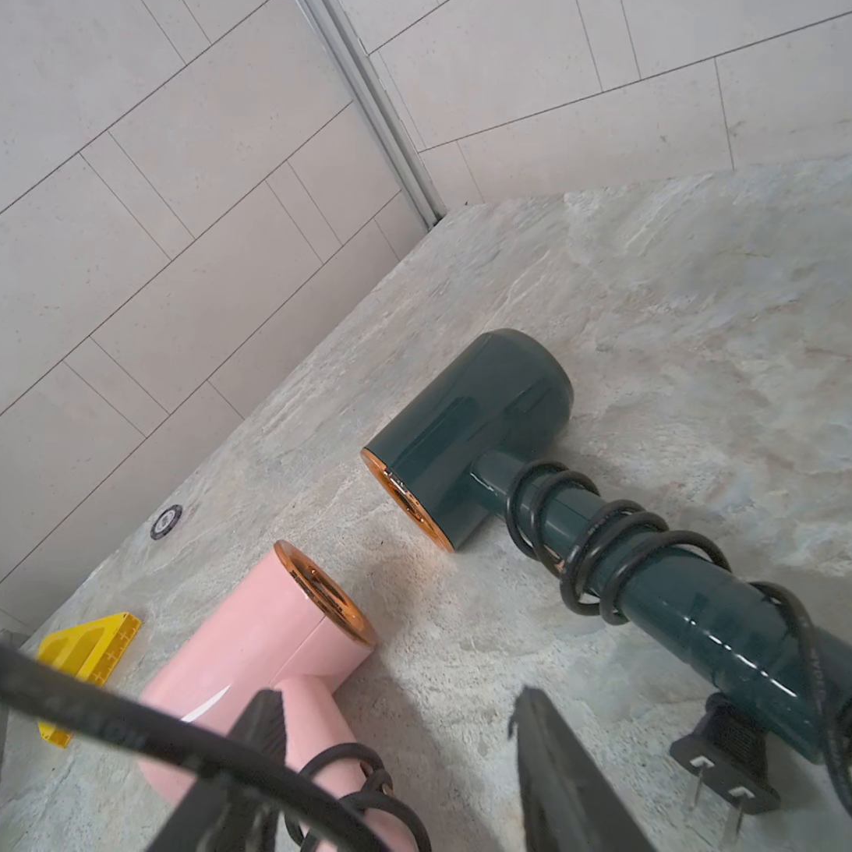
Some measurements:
**What distance lies between the dark green hair dryer and the tips of the gripper (millimetres)? No need to be exact.**
192 mm

**What distance lies between the plug and the tips of the gripper (millimetres)? No need to be exact.**
137 mm

